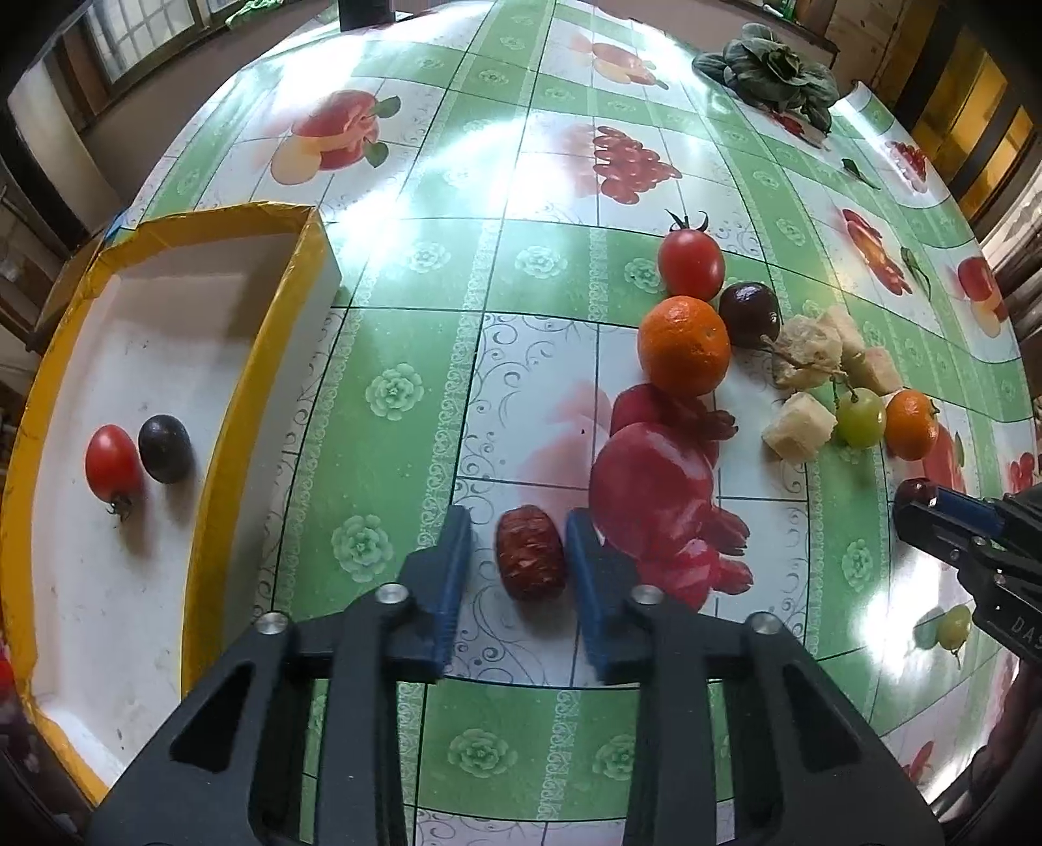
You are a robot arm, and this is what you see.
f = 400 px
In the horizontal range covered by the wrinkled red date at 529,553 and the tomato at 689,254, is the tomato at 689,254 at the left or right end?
right
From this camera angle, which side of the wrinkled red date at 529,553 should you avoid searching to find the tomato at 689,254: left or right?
left
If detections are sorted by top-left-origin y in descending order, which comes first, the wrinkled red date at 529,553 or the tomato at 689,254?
the wrinkled red date
